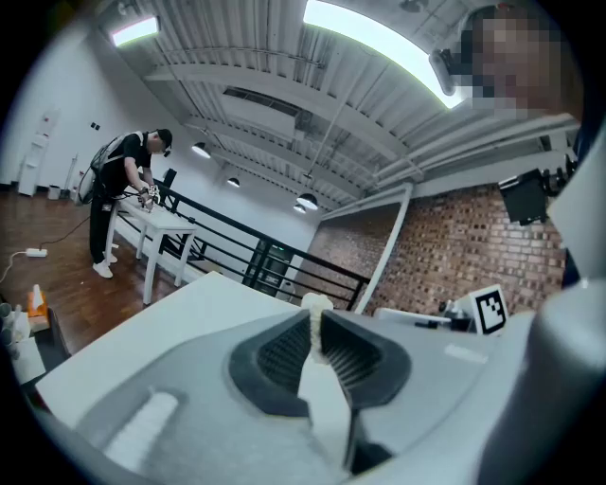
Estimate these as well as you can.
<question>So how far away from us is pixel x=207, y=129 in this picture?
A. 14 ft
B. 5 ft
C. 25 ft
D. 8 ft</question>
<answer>D.</answer>
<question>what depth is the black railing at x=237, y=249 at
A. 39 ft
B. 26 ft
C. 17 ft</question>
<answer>C.</answer>
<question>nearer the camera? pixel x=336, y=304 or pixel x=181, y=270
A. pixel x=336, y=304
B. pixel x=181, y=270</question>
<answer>B.</answer>
